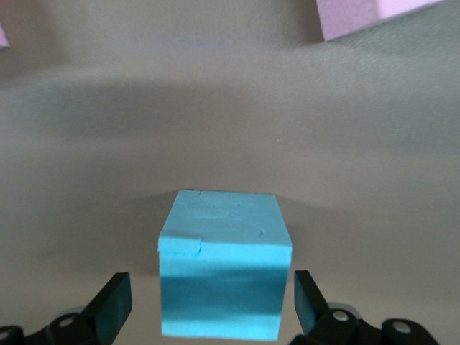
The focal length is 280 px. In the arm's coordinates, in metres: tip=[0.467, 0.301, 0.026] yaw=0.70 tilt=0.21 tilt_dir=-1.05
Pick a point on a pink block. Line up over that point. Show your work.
Pink block: pixel (343, 17)
Where the gripper would land: (213, 274)
Offset right in the image ≈ 0.059 m
Offset up in the image ≈ 0.134 m
Image right, in the arm's axes = (cos(yaw), sin(yaw)) = (cos(0.70), sin(0.70)) = (0.765, 0.644)
Image up, in the arm's axes = (-sin(yaw), cos(yaw)) = (-0.644, 0.765)
Move = offset right · image right + offset up · image up = 0.059 · (0.765, 0.644) + 0.134 · (-0.644, 0.765) = (-0.041, 0.141) m
New position = tip + move = (0.467, 0.301) + (-0.041, 0.141) = (0.426, 0.442) m
Distance to move = √((-0.041)² + 0.141²) = 0.147 m
Lined up to begin with (within 0.02 m)? 0.147 ≥ 0.02, so no
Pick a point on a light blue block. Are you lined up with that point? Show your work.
Light blue block: pixel (226, 246)
Where the gripper would land: (213, 274)
Offset right in the image ≈ 0.009 m
Offset up in the image ≈ 0.038 m
Image right, in the arm's axes = (cos(yaw), sin(yaw)) = (cos(0.70), sin(0.70)) = (0.765, 0.644)
Image up, in the arm's axes = (-sin(yaw), cos(yaw)) = (-0.644, 0.765)
Move = offset right · image right + offset up · image up = 0.009 · (0.765, 0.644) + 0.038 · (-0.644, 0.765) = (-0.018, 0.035) m
New position = tip + move = (0.467, 0.301) + (-0.018, 0.035) = (0.449, 0.336) m
Distance to move = √((-0.018)² + 0.035²) = 0.039 m
Lined up (within 0.02 m)? 0.039 ≥ 0.02, so no
